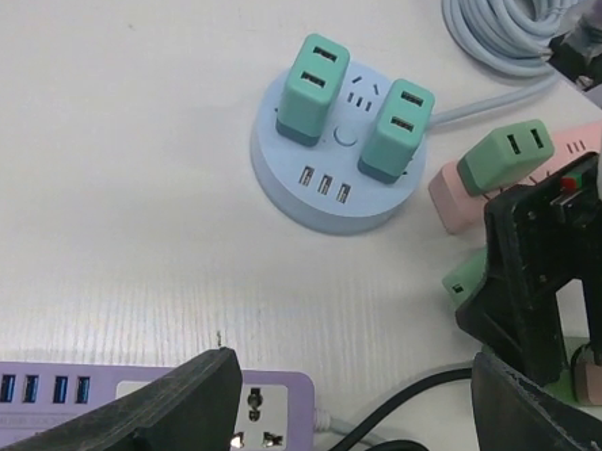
Operator: For someone opposite the camera, to bring the dark green plug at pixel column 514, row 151 closer to the round blue socket hub, should I say move it to your left or right?
Robot: Right
Operator: If this photo were rotated 90 degrees counterclockwise, would the round blue socket hub end up above or below the dark green plug?
Robot: Below
Operator: Stitching this image onto the left end of a panorama, would the purple power strip sit nearer the stitch line than the far edge?
Robot: No
Operator: If a crop mistakenly cut the purple power strip out of the photo, which half was removed, left or right?
Robot: Left
Operator: If this image loads line by line from the bottom up, which of the purple power strip or the dark green plug appears on screen first?
Robot: The purple power strip
